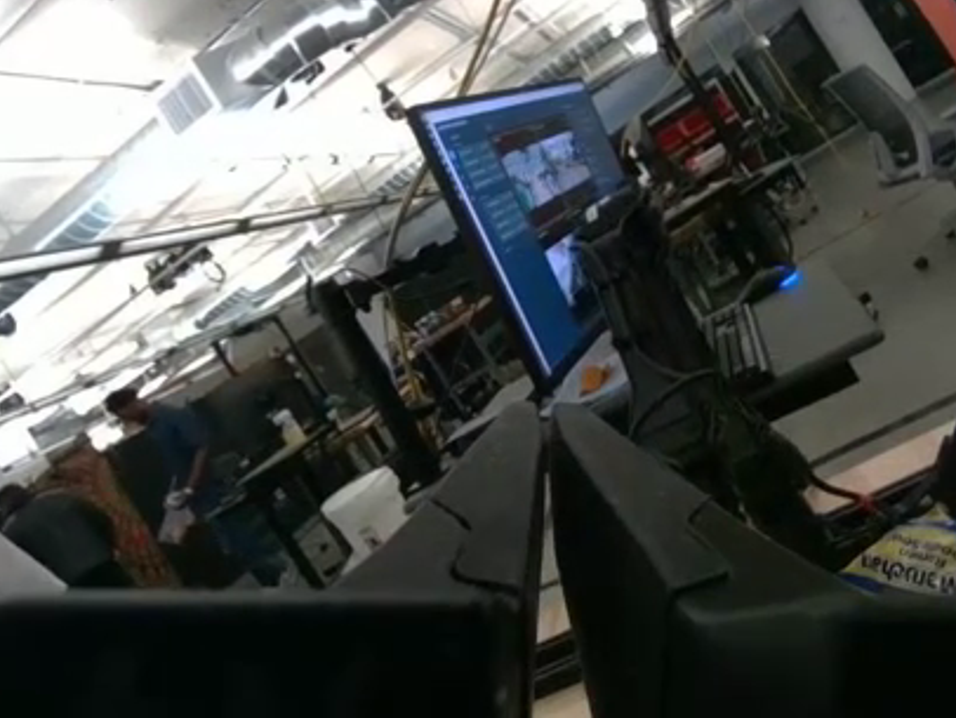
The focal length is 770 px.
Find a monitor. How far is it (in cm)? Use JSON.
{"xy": [523, 163], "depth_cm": 120.7}
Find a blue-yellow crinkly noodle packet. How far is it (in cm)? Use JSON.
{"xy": [943, 556], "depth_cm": 53.7}
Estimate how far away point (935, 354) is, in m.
3.125
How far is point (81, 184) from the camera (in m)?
4.170
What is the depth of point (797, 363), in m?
1.084
